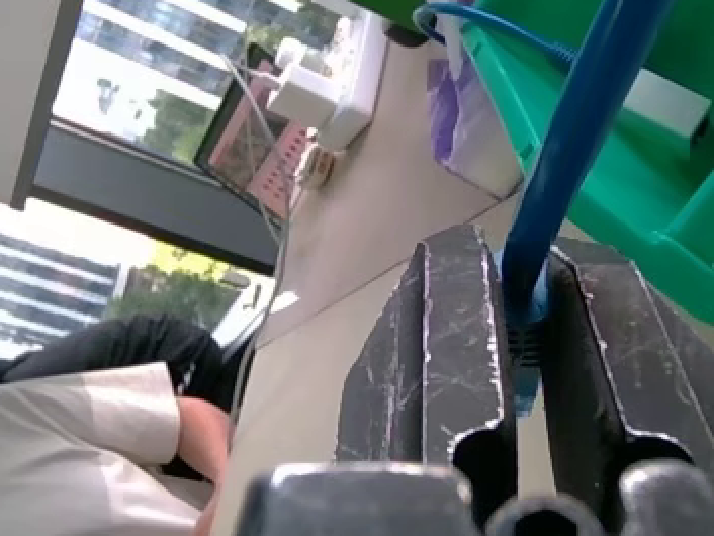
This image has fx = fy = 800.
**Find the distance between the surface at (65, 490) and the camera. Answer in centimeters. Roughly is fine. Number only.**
94

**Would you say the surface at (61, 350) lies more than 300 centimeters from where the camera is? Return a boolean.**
False

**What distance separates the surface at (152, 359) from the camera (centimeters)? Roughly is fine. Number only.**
116

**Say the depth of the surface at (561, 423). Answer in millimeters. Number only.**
77

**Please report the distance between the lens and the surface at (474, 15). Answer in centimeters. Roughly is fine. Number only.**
33

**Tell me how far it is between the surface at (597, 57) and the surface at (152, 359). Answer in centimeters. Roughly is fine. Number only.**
114

